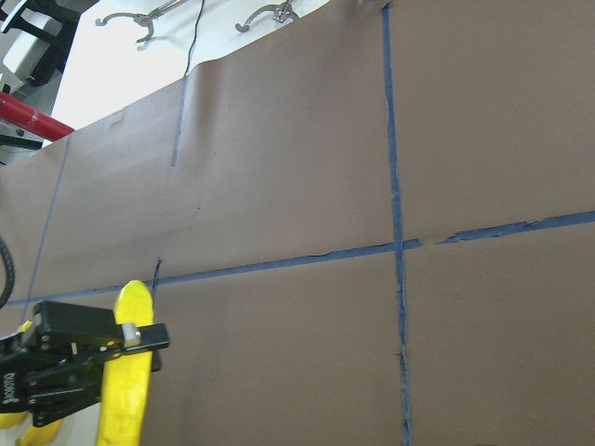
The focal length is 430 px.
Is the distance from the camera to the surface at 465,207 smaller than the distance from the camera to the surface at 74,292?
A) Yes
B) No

A

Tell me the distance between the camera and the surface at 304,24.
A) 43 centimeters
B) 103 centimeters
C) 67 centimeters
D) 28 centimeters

C

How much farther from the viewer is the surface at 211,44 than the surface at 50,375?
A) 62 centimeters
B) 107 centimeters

A

